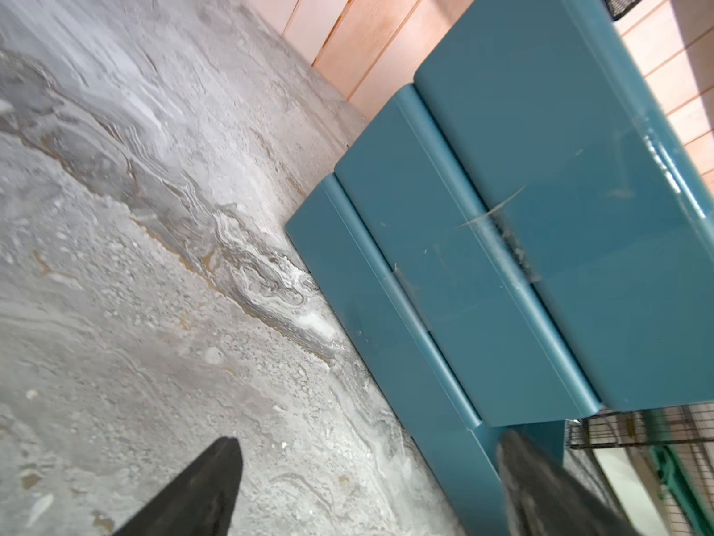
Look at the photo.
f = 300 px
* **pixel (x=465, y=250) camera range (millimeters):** 169
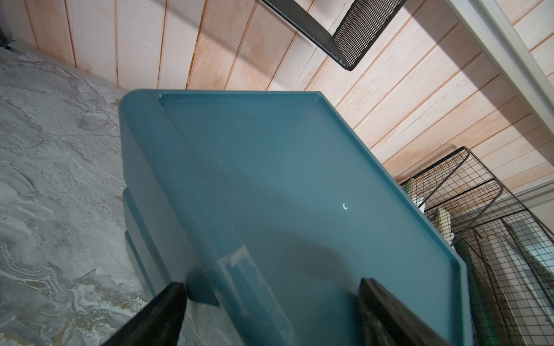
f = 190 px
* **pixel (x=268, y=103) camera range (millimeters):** 148
